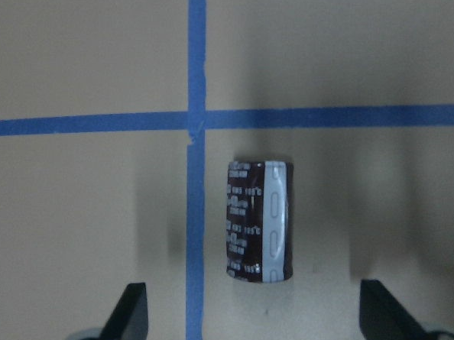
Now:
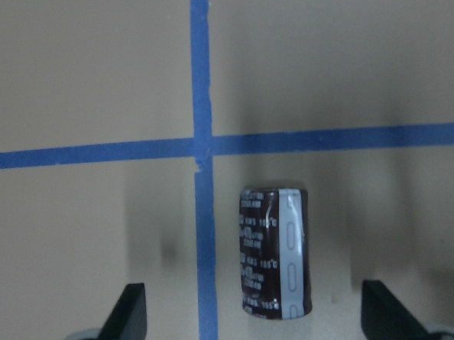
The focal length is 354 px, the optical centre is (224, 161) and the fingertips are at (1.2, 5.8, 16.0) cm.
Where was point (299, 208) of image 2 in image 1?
[284, 180]
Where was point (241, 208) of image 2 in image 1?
[229, 179]
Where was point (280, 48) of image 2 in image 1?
[275, 27]
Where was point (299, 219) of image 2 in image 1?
[284, 190]
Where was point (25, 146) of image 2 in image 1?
[26, 114]
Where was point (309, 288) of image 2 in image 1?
[290, 256]
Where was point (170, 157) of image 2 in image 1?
[164, 129]
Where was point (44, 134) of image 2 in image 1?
[44, 102]
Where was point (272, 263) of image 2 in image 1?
[256, 230]
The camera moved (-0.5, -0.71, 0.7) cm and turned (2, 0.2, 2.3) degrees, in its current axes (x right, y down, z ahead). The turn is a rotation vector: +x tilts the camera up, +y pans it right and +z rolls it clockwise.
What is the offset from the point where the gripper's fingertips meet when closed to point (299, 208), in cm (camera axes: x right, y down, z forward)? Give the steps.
Same point in image 1: (284, 180)
Lens distortion: small
Corrected for the turn = (284, 180) rotated by (-2, -0.2, -2.3) degrees = (284, 190)
Parallax in y = 190 - 208 = -18 px
Pixels from centre = 190 - 161 = 29 px
Depth = (focal length · move down - pixels from centre · move ahead) / parallax = (354 · (-0.71) - 29 · 0.7) / (-18) = (-251.34 - 20.3) / (-18) = -271.64 / (-18) = 15.1 cm
Right of the camera = (x - centre x) · depth / focal length = (299 - 224) · 15.1 / 354 = 3.2 cm
Down from the camera = (y - centre y) · depth / focal length = (208 - 161) · 15.1 / 354 = 2.0 cm
From the fingertips = (right, down, depth) - fingertips = (3.2, 2.0, 15.1) - (1.2, 5.8, 16.0) = (2.0, -3.8, -0.9) cm
If I closed now, would that point be between the fingertips? no
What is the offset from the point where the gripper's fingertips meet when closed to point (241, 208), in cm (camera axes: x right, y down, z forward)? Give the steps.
Same point in image 1: (229, 179)
Lens distortion: small
Corrected for the turn = (229, 179) rotated by (-2, -0.2, -2.3) degrees = (229, 191)
Parallax in y = 191 - 208 = -17 px
Pixels from centre = 191 - 161 = 30 px
Depth = (focal length · move down - pixels from centre · move ahead) / parallax = (354 · (-0.71) - 30 · 0.7) / (-17) = (-251.34 - 21) / (-17) = -272.34 / (-17) = 16.0 cm
Right of the camera = (x - centre x) · depth / focal length = (241 - 224) · 16.0 / 354 = 0.8 cm
Down from the camera = (y - centre y) · depth / focal length = (208 - 161) · 16.0 / 354 = 2.1 cm
From the fingertips = (right, down, depth) - fingertips = (0.8, 2.1, 16.0) - (1.2, 5.8, 16.0) = (-0.4, -3.7, 0.0) cm
If I closed now, would that point be between the fingertips? no
